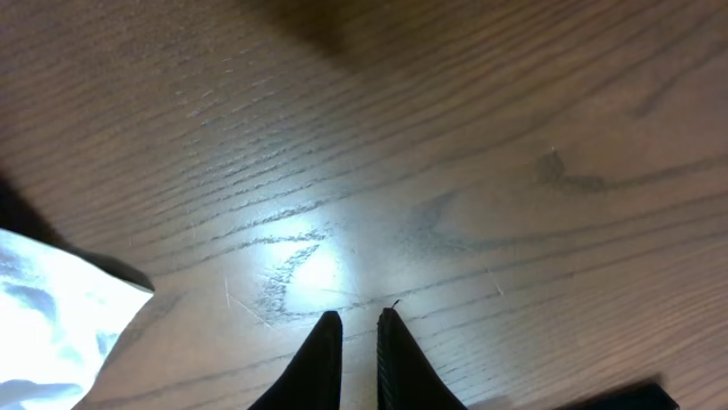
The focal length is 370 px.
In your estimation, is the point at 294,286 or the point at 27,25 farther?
the point at 294,286

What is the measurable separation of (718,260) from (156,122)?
32.8 centimetres

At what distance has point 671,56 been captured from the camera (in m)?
0.176

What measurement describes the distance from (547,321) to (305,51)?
0.214 metres

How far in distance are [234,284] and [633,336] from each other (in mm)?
260

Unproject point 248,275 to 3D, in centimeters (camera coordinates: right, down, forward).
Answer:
(-6.1, 3.9, 20.0)

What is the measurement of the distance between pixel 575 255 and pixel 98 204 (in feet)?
0.846

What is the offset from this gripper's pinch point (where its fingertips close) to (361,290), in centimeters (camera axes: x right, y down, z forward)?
(0.1, 1.5, 11.6)

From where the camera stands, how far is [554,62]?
0.172m

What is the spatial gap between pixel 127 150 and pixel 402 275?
152 mm

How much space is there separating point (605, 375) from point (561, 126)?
191 millimetres

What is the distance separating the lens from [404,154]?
182mm

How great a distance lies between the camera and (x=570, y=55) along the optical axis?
6.74 inches

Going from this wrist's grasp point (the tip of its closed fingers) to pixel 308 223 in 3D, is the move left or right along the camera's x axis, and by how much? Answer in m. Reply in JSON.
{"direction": "left", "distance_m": 0.027}

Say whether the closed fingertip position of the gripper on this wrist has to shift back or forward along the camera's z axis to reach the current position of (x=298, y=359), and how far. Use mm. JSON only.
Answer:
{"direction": "back", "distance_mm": 27}

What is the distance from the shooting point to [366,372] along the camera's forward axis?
0.236 meters

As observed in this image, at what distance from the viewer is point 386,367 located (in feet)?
0.235

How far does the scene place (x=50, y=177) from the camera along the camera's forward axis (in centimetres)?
17.0

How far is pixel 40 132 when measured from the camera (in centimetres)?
16.3

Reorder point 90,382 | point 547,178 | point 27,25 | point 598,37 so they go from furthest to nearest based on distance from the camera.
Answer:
point 90,382 > point 547,178 > point 598,37 > point 27,25

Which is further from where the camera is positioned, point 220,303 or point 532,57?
point 220,303

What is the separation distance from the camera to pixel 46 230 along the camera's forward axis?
0.590ft

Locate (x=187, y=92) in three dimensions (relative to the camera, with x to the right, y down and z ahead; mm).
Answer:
(-76, -49, 162)

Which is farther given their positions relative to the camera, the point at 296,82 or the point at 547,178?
the point at 547,178

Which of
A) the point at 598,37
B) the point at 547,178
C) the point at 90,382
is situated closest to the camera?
the point at 598,37

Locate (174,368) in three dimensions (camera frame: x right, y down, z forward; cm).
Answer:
(-11.2, 9.9, 22.0)

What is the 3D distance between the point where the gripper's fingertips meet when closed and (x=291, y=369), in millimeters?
34
